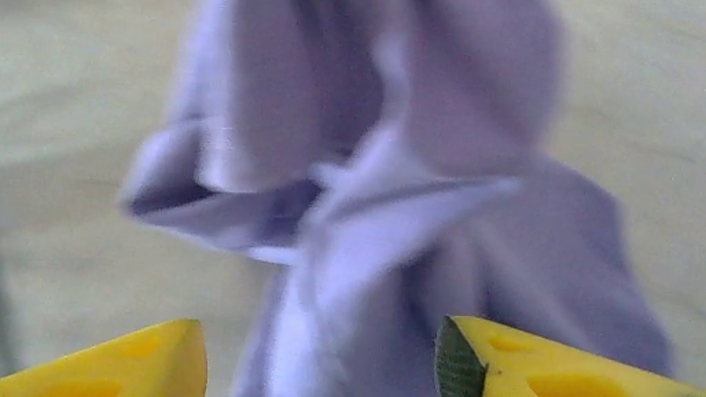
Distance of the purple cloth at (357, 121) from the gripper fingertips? About 6.1 cm.
